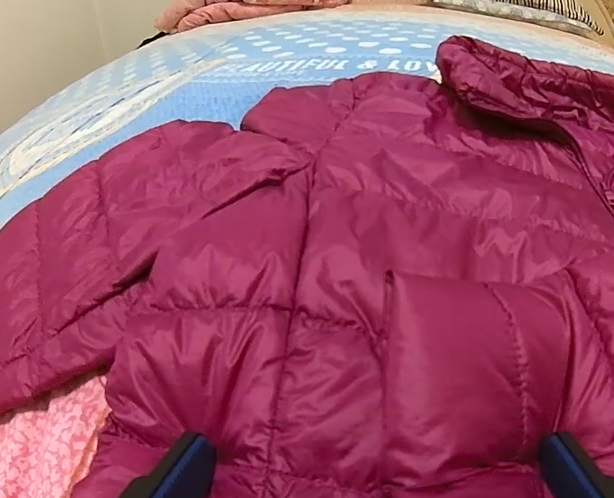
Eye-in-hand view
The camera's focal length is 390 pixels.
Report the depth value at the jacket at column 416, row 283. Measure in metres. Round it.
Around 0.11 metres

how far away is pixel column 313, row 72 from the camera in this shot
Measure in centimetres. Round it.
Around 41 centimetres

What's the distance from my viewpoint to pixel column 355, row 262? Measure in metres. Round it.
Around 0.13 metres

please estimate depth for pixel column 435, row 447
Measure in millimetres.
Around 79 millimetres

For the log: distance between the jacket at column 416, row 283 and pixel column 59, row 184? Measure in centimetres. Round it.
Around 24 centimetres

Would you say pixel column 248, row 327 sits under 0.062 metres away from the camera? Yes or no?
No

